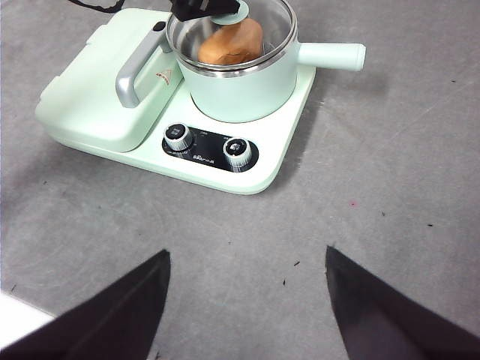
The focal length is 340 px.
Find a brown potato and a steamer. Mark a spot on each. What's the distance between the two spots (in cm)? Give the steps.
Brown potato: pixel (233, 44), depth ~ 41.3 cm
Steamer: pixel (240, 85), depth ~ 39.4 cm
Offset across the image ~ 5.6 cm
Depth offset = 41.3 - 39.4 = 1.9 cm
Distance = sqrt(offset across the image**2 + depth offset**2) = sqrt(5.6**2 + 1.9**2) = 5.9 cm
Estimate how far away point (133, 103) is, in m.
0.44
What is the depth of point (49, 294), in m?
0.43
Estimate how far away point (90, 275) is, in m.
0.43
